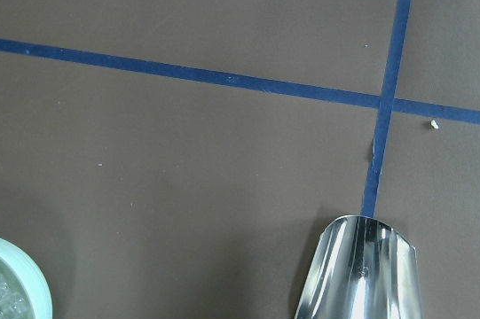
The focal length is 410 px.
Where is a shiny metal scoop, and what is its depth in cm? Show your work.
Location: (359, 311)
Endpoints: (304, 287), (419, 287)
Size in the image = 419 - 304 = 115 px
True size ≈ 8.7 cm
Depth = focal length * true size / size in the image = 410 * 8.7 / 115 = 31.0 cm
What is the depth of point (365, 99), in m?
0.316
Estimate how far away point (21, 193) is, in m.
0.332
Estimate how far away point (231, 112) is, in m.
0.322
